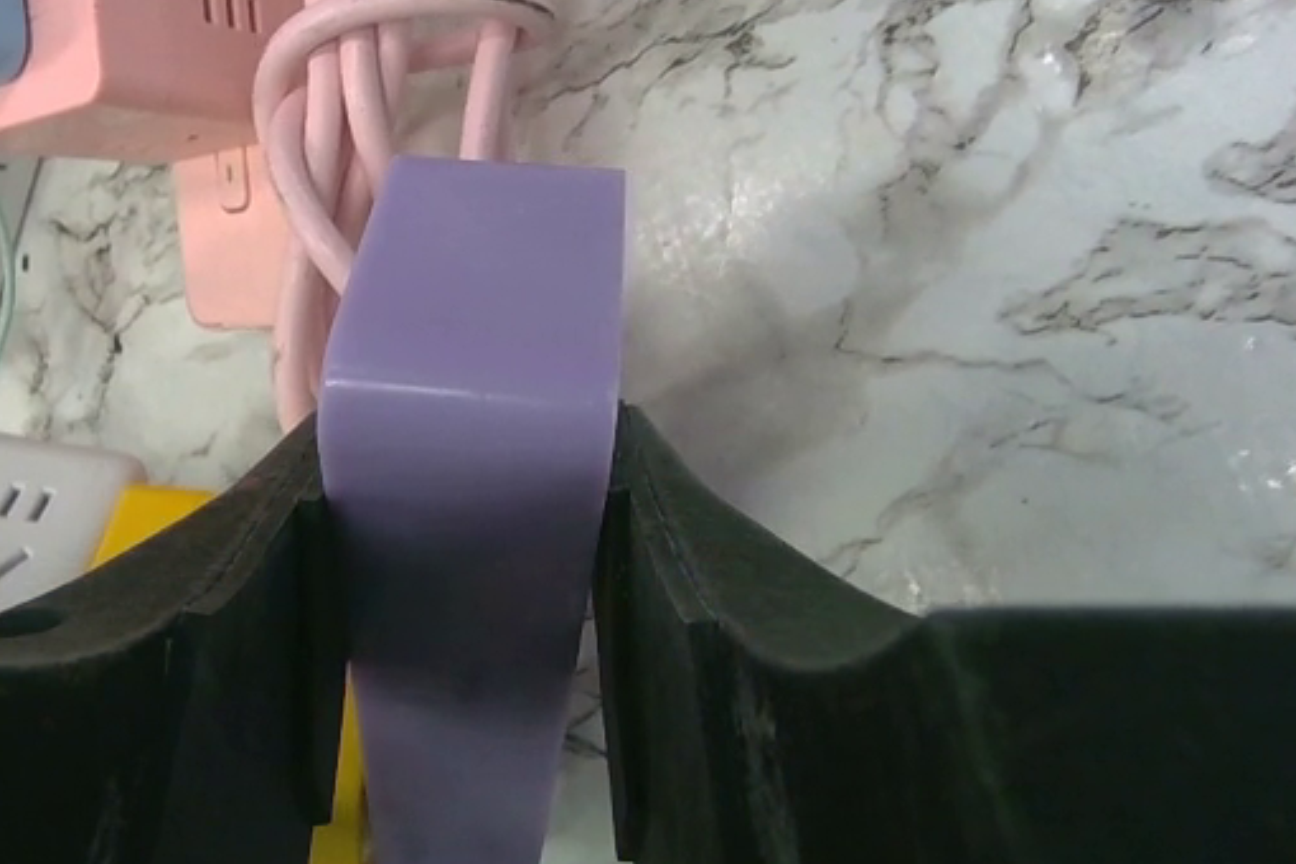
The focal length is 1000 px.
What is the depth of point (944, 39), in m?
0.19
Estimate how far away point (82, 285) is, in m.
0.32
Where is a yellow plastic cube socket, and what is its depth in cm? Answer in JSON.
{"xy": [146, 512], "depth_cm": 20.1}
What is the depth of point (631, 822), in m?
0.10
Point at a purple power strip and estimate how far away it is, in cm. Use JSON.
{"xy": [468, 412], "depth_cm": 10.2}
